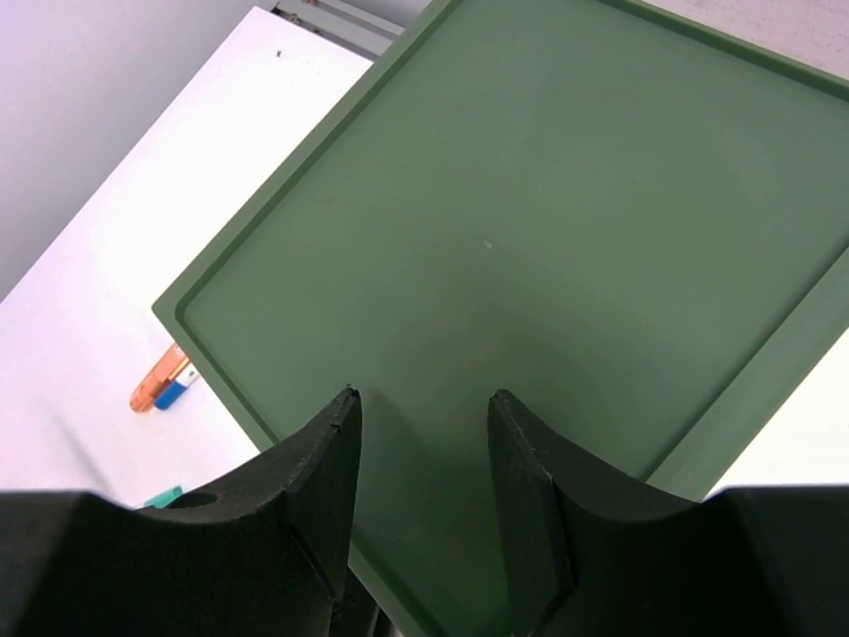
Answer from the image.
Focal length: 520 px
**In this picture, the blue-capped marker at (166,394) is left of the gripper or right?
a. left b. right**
a.

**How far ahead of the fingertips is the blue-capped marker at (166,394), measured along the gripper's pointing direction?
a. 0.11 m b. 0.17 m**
b.

